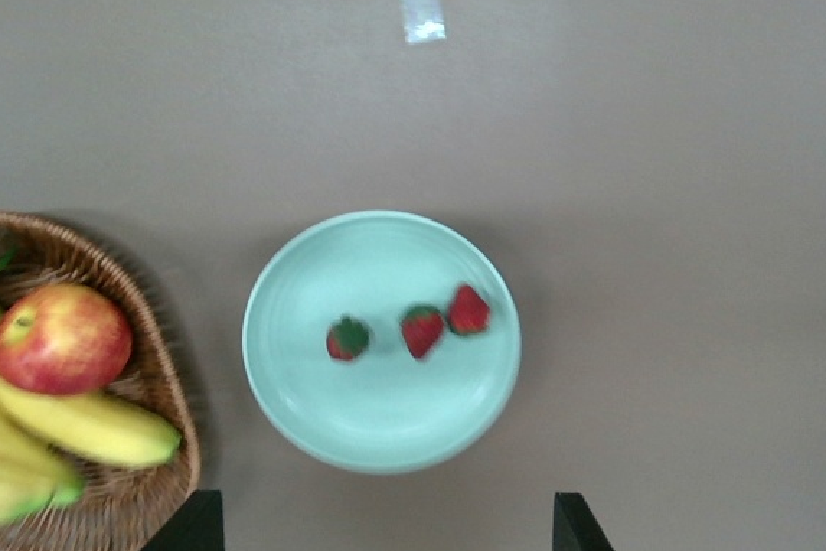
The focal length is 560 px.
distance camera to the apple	337mm
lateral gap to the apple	211mm left
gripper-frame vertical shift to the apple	19mm up
